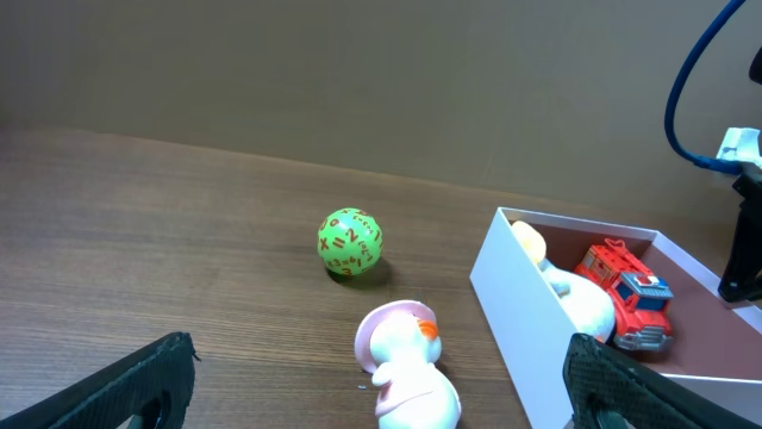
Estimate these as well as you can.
**Question:** Suppose the red toy truck was accidentally set down in the green ball's spot. To return it, should it go left or right in this view?
**Answer:** right

**Question:** From the camera's view, which way should the gripper move to get away from the red toy truck: left or right?
**Answer:** left

